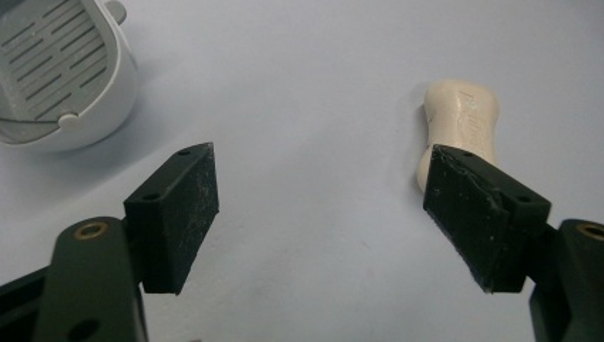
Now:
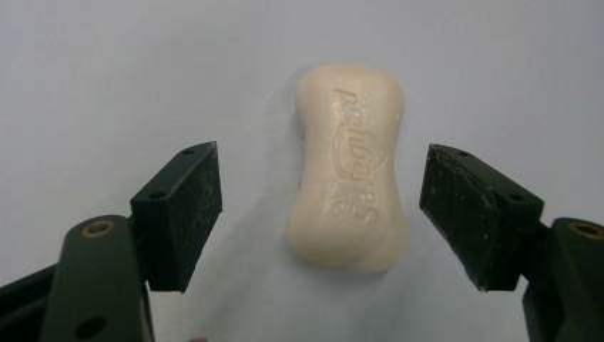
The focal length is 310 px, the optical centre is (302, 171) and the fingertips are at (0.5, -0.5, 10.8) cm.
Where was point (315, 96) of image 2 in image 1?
[445, 93]
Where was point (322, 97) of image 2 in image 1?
[450, 94]
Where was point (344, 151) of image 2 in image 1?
[465, 126]
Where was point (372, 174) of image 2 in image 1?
[483, 143]
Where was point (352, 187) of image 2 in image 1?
[471, 147]
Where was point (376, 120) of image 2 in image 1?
[485, 113]
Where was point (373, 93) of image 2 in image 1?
[484, 97]
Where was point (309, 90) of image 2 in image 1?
[440, 90]
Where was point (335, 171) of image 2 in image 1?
[460, 137]
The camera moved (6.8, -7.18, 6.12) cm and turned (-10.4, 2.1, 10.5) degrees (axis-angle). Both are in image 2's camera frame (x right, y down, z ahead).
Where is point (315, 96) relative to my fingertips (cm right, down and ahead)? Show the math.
Same point in image 1: (445, 93)
Lens distortion: small
With the camera's turn undone = (445, 93) rotated by (10.4, -2.1, -10.5) degrees = (419, 6)
Parallax in x = 419 − 315 = 104 px
Pixels from centre = 419 − 302 = 117 px
Depth = (focal length × move right − pixels from centre × move ahead) / parallax = (310 × 6.8 − 117 × 6.12) / 104 = (2108 − 716.04) / 104 = 1391.96 / 104 = 13.4 cm
Right of the camera = (x − centre x) × depth / focal length = (315 − 302) × 13.4 / 310 = 0.6 cm
Down from the camera = (y − centre y) × depth / focal length = (96 − 171) × 13.4 / 310 = -3.2 cm
Offset = (right, down, depth) − fingertips = (0.6, -3.2, 13.4) − (0.5, -0.5, 10.8) = (0.1, -2.7, 2.6) cm
Between the fingers? no
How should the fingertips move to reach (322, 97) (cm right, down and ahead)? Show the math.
Same point in image 1: (450, 94)
Lens distortion: small
With the camera's turn undone = (450, 94) rotated by (10.4, -2.1, -10.5) degrees = (424, 6)
Parallax in x = 424 − 322 = 102 px
Pixels from centre = 424 − 302 = 122 px
Depth = (focal length × move right − pixels from centre × move ahead) / parallax = (310 × 6.8 − 122 × 6.12) / 102 = (2108 − 746.64) / 102 = 1361.36 / 102 = 13.3 cm
Right of the camera = (x − centre x) × depth / focal length = (322 − 302) × 13.3 / 310 = 0.9 cm
Down from the camera = (y − centre y) × depth / focal length = (97 − 171) × 13.3 / 310 = -3.2 cm
Offset = (right, down, depth) − fingertips = (0.9, -3.2, 13.3) − (0.5, -0.5, 10.8) = (0.4, -2.7, 2.5) cm
Between the fingers? no
